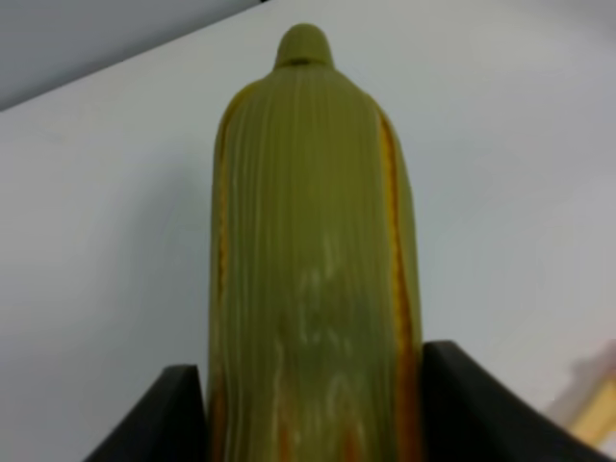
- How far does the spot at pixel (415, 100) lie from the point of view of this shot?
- 263 mm
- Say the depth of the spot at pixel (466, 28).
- 274 mm
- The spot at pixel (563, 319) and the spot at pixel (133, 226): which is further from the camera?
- the spot at pixel (133, 226)
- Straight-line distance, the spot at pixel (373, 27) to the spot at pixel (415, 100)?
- 47 mm
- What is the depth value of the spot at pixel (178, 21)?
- 313 mm
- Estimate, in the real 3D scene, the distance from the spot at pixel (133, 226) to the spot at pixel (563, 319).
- 179 mm
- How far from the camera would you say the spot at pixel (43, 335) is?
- 246 mm
